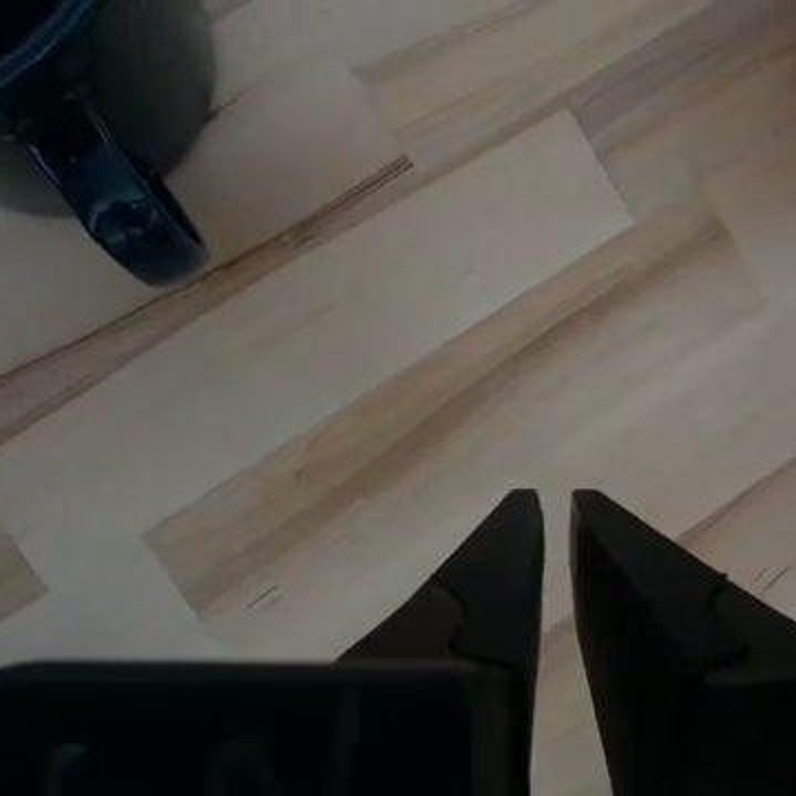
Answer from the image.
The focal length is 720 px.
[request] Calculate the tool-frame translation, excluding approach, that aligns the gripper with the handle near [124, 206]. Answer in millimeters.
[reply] Left by 86 millimeters / up by 44 millimeters.
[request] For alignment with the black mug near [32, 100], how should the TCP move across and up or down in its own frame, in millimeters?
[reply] Left by 92 millimeters / up by 63 millimeters.
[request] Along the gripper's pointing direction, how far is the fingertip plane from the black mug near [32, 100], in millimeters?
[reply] 41 millimeters.
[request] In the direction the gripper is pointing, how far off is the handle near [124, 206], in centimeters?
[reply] 5.4 centimeters.
